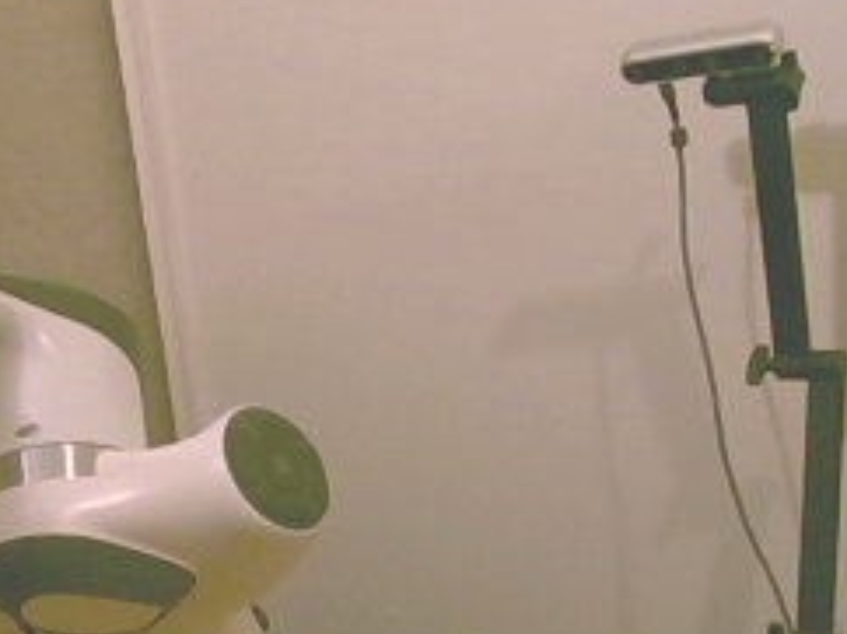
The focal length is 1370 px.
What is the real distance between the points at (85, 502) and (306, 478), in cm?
11.2
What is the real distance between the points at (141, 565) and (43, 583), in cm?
4.7
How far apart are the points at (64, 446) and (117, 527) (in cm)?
4.8
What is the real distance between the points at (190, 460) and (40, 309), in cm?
11.3
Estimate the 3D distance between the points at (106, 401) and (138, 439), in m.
0.026
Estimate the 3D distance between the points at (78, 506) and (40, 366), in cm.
8.1
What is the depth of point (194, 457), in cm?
66.1
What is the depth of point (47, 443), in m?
0.658
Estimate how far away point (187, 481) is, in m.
0.656
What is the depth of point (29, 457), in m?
0.655
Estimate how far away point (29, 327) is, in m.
0.683
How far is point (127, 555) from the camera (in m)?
0.651
